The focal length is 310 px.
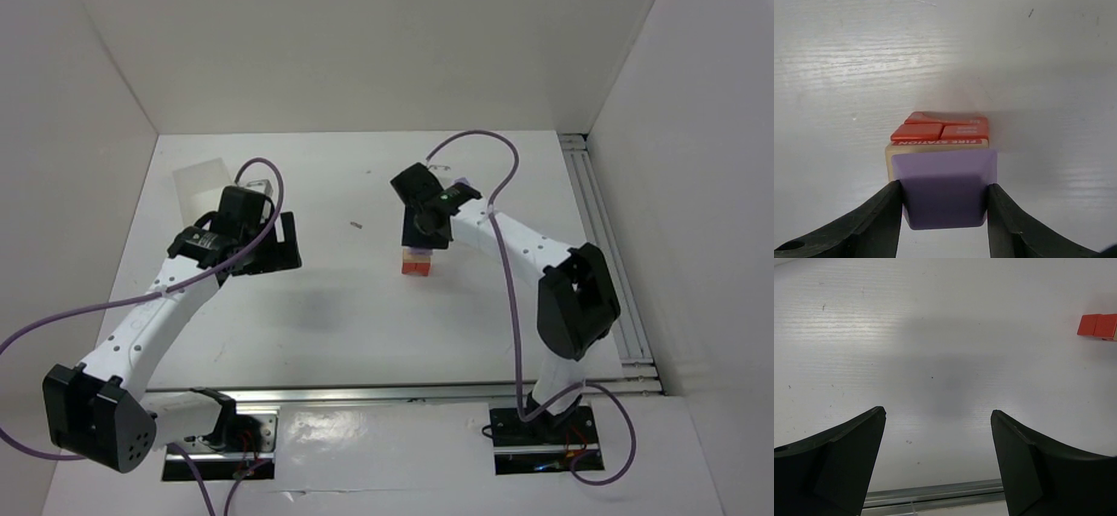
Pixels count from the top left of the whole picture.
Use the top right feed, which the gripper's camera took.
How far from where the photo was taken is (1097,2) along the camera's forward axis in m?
0.215

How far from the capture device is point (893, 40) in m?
0.236

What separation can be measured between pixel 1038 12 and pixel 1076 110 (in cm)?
7.7

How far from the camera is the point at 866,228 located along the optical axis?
8.9cm

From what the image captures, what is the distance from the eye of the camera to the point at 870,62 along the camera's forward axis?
24.1 cm

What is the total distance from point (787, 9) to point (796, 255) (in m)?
0.226

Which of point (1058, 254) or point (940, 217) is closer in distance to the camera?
point (1058, 254)

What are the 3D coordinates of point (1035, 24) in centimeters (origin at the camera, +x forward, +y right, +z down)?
(22.2, 6.4, -7.4)

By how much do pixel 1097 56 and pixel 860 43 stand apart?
175 mm

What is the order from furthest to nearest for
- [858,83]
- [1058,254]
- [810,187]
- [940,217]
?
[810,187] → [858,83] → [940,217] → [1058,254]

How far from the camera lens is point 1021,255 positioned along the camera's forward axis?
7.0cm

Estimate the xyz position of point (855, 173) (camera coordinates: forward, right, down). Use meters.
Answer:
(0.266, -0.077, 0.038)

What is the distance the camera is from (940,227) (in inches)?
5.65

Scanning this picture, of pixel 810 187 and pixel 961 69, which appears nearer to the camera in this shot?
pixel 961 69

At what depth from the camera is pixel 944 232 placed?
27.2cm

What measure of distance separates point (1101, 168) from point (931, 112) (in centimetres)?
14.3

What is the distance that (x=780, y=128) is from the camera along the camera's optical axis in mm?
263
